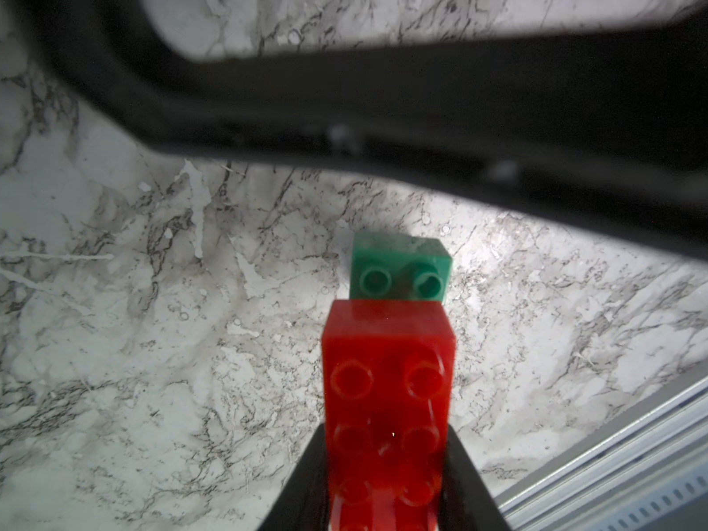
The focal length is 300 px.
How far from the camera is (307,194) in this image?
156mm

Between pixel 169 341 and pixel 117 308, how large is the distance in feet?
0.103

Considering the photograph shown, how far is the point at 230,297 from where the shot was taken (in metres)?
0.177

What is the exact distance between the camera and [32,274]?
0.175 metres

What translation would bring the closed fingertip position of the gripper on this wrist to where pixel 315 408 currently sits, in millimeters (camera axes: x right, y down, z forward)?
(-34, 40, 113)

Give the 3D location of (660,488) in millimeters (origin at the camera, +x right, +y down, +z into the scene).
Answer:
(266, 181, 230)

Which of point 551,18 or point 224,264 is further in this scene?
point 224,264

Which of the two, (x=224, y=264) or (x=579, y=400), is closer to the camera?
(x=224, y=264)

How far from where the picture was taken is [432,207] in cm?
15.6

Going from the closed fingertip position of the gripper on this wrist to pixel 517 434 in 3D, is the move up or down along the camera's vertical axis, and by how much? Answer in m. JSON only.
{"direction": "down", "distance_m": 0.068}

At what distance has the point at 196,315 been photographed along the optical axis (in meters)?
0.182

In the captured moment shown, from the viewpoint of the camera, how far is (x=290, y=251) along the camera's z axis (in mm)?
167

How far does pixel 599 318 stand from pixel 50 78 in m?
0.310

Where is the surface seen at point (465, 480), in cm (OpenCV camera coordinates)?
(2.6, 4.7, 6.7)

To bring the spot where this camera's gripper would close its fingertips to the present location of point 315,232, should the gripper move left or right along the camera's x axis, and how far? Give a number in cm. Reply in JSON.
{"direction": "left", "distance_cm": 2.8}

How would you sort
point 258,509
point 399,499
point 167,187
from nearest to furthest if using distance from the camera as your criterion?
point 399,499, point 167,187, point 258,509

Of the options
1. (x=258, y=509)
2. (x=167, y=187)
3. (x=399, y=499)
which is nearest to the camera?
(x=399, y=499)

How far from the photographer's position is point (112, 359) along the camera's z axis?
194mm

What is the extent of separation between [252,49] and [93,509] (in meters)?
0.326

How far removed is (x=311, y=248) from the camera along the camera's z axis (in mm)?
166

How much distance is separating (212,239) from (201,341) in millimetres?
64

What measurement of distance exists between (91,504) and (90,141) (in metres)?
0.256

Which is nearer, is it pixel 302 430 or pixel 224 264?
pixel 224 264

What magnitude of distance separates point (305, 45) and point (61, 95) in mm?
109

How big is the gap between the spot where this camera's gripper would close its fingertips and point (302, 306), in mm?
98

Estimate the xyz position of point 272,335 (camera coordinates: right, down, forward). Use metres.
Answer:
(-0.049, 0.041, 0.186)

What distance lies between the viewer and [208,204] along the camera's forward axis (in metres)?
0.159
